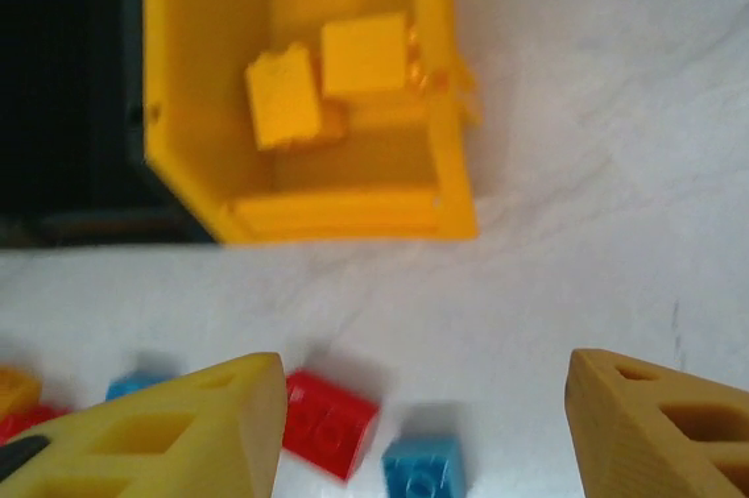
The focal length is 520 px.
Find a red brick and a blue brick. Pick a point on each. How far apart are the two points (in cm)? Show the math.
Red brick: at (330, 423), depth ≈ 24.0 cm
Blue brick: at (425, 470), depth ≈ 22.9 cm
Difference across the image ≈ 4.7 cm
Depth difference = 24.0 - 22.9 = 1.1 cm
Straight-line distance = √(difference across the image² + depth difference²) = √(4.7² + 1.1²) = 4.8 cm
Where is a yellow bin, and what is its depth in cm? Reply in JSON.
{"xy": [343, 212], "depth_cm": 22.2}
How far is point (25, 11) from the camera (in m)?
0.287
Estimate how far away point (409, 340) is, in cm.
25.2
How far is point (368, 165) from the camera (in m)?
0.257
